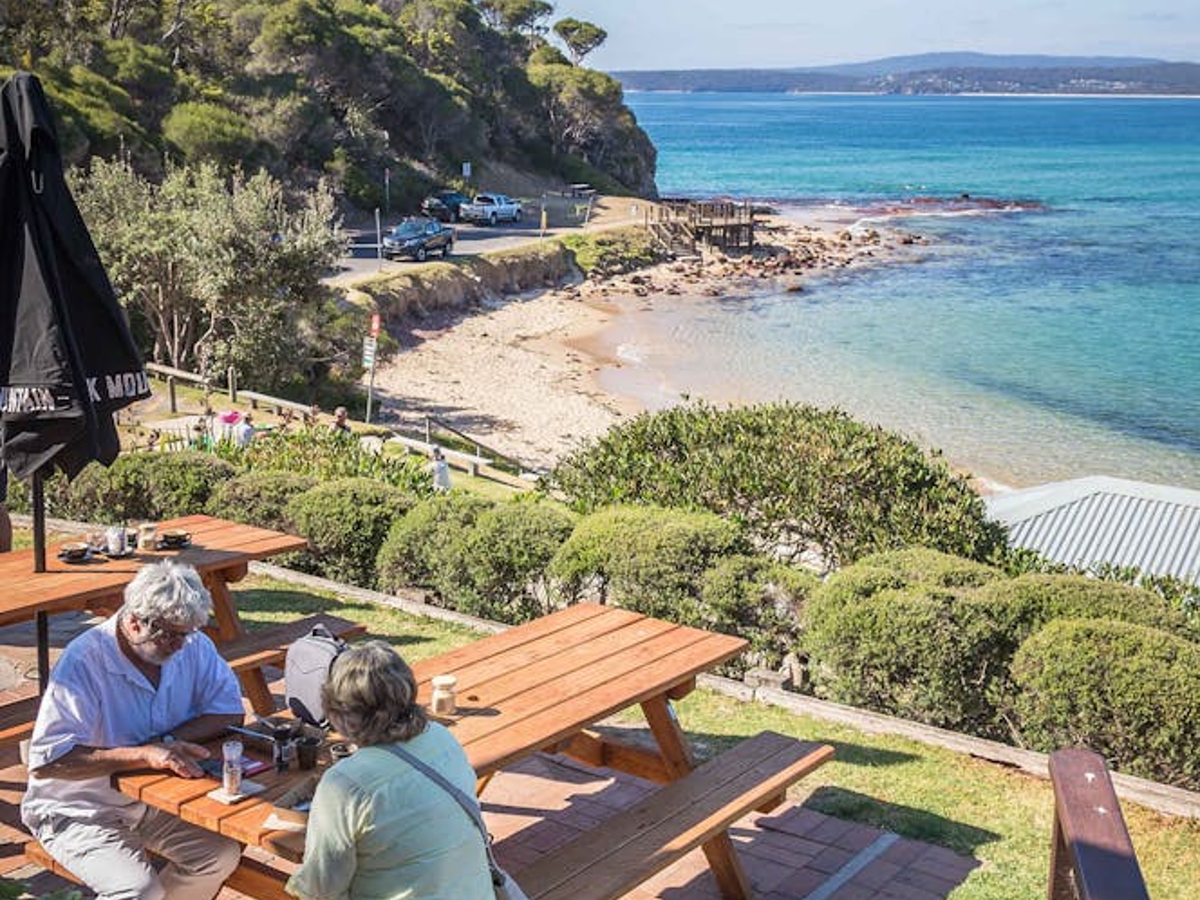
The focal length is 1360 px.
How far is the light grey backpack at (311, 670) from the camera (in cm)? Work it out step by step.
Edge pixels: (322, 624), (300, 721)
Real span ≈ 34.1 cm
Apparent span = √((322 − 300)² + (721 − 624)²) = 99 px
Distance = focal length × real span / apparent span = 1360 × 34.1 / 99 = 468.4 cm
